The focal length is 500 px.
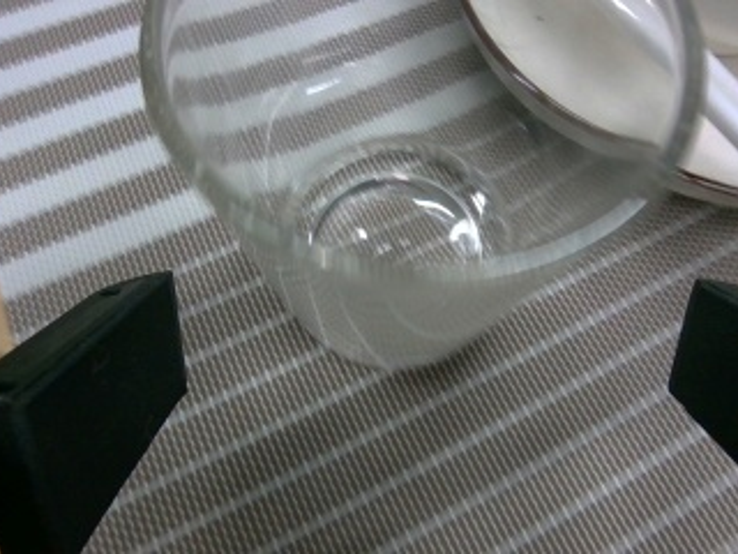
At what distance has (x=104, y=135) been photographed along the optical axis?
159 millimetres

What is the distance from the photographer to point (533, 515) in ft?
0.408

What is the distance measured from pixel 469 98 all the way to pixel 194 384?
0.121 meters

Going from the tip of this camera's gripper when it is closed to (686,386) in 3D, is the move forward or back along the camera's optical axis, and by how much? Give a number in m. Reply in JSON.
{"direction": "back", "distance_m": 0.026}

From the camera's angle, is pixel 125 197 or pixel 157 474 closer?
pixel 157 474

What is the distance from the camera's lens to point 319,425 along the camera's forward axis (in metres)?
0.132

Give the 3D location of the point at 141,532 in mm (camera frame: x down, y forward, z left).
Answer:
(63, 124, 56)

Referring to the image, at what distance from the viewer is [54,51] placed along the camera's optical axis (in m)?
0.170

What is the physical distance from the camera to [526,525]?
0.124 m

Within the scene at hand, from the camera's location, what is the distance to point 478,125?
0.160 m

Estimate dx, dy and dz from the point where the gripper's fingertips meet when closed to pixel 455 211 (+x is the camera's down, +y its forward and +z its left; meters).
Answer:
(-0.027, 0.038, -0.014)

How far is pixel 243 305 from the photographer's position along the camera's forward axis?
0.142m

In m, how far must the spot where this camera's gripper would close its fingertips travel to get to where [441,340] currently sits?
0.018

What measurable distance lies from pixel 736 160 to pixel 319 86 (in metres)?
0.121

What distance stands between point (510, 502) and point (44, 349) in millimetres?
109

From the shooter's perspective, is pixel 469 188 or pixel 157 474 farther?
pixel 469 188

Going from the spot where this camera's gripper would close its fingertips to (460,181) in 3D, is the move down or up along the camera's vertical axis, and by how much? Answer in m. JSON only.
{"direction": "up", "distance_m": 0.037}

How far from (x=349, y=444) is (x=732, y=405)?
85 mm

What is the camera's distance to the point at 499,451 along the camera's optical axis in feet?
0.424

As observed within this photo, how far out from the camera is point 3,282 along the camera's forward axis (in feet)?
0.473

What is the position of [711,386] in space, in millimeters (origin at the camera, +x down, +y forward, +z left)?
(18, 81, -57)

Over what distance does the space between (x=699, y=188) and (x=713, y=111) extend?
0.018 metres

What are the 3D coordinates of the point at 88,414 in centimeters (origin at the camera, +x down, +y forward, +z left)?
(1.8, 6.5, 3.6)

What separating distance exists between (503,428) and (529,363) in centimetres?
1.9
